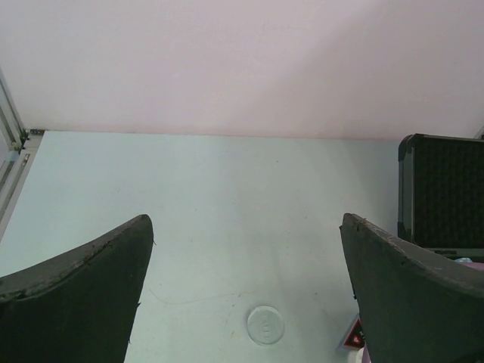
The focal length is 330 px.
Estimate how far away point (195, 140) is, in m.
0.745
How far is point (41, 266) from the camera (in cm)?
8.8
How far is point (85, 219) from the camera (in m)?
0.558
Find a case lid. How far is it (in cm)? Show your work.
Location: (480, 184)
Opposite edges: (479, 248), (481, 140)
Apparent size = √((481 − 479)² + (248 − 140)²) = 108 px
Physical size ≈ 20.3 cm
Depth = focal length × physical size / apparent size = 330 × 20.3 / 108 = 62.0 cm
